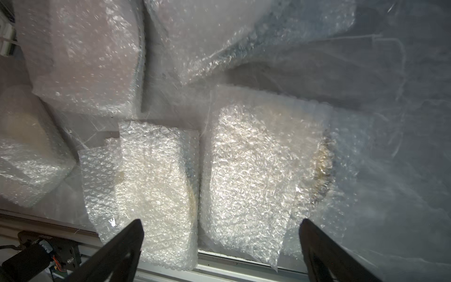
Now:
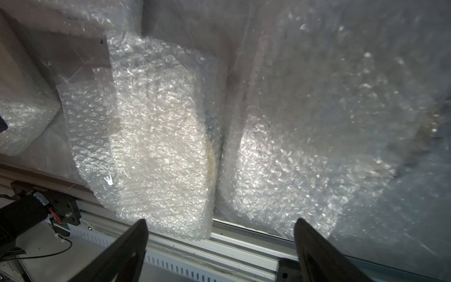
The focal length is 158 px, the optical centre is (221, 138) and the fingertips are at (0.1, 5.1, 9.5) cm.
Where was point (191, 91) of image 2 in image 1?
[173, 152]
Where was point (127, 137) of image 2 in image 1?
[129, 186]
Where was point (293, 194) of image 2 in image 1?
[250, 221]
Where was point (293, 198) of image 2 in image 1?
[251, 224]
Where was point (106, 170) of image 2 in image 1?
[110, 214]
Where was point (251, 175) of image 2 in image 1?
[219, 209]
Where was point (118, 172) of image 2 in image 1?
[120, 214]
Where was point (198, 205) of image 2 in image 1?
[184, 237]
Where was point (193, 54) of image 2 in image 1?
[173, 131]
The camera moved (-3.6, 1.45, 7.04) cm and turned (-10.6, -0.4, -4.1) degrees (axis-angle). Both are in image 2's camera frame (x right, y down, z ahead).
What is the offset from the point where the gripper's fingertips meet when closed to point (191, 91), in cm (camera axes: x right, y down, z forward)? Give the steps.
Match in image 1: (173, 152)
Lens distortion: small, but non-square pixels can throw off triangulation
Depth ≈ 14.9 cm
Right of the camera ≈ -2.8 cm
Down from the camera ≈ -4.1 cm
Offset = (right, down, depth) − fingertips = (-2.8, -4.1, 14.9) − (0.1, 5.1, 9.5) = (-2.9, -9.2, 5.4) cm
Would closing now pinch that exact spot? no
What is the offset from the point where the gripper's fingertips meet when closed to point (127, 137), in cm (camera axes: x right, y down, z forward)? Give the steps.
Match in image 1: (129, 186)
Lens distortion: small, but non-square pixels can throw off triangulation
Depth ≈ 17.7 cm
Right of the camera = (x − centre x) × depth / focal length = (127 − 221) × 17.7 / 158 = -10.5 cm
Down from the camera = (y − centre y) × depth / focal length = (137 − 138) × 17.7 / 158 = -0.1 cm
Offset = (right, down, depth) − fingertips = (-10.5, -0.1, 17.7) − (0.1, 5.1, 9.5) = (-10.6, -5.2, 8.2) cm
Would closing now pinch that exact spot? no
